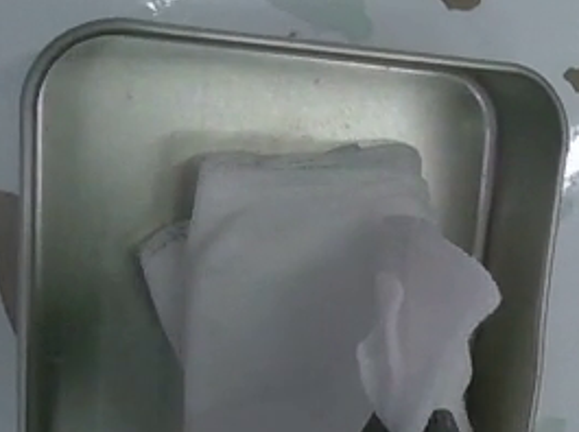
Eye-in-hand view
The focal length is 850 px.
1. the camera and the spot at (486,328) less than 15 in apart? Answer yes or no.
yes
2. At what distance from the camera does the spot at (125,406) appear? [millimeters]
Measured from the camera, the spot at (125,406) is 166 mm away.
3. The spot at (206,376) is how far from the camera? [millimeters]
From the lens, the spot at (206,376) is about 153 mm away.
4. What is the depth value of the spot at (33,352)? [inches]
From where the picture was taken, the spot at (33,352) is about 6 in away.
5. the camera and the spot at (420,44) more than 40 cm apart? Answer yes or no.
no
